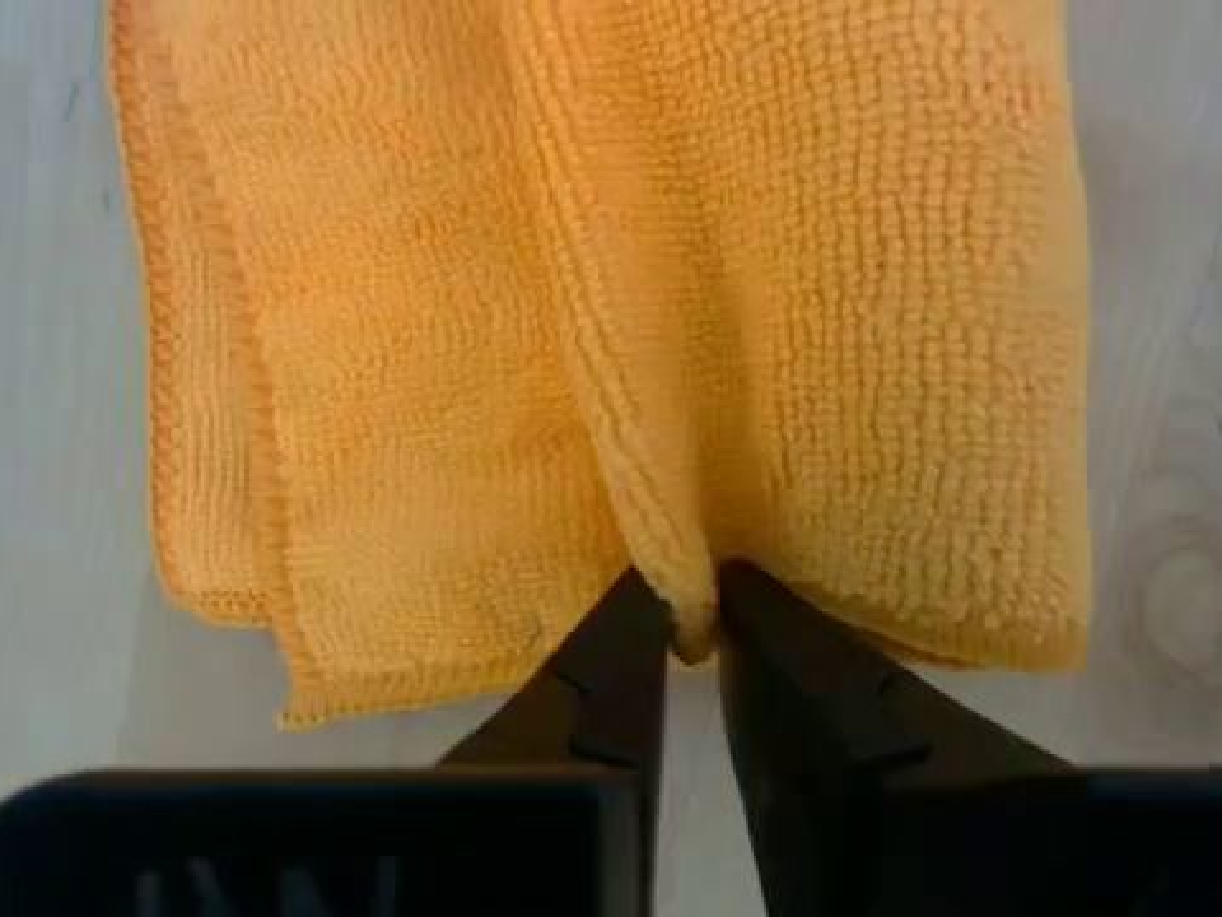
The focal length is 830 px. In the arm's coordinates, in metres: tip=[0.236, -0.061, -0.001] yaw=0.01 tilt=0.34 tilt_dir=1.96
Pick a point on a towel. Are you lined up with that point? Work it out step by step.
Towel: at (612, 266)
Where the gripper would land: (684, 596)
Offset right in the image ≈ -0.008 m
Offset up in the image ≈ 0.044 m
Image right, in the arm's axes = (cos(yaw), sin(yaw)) = (cos(0.01), sin(0.01)) = (1.000, 0.010)
Image up, in the arm's axes = (-sin(yaw), cos(yaw)) = (-0.010, 1.000)
Move = offset right × image right + offset up × image up = -0.008 × (1.000, 0.010) + 0.044 × (-0.010, 1.000) = (-0.008, 0.044) m
Goal = tip + move = (0.236, -0.061) + (-0.008, 0.044) = (0.228, -0.017) m
Distance to move = √((-0.008)² + 0.044²) = 0.045 m
Lined up (within 0.02 m)? 0.045 ≥ 0.02, so no
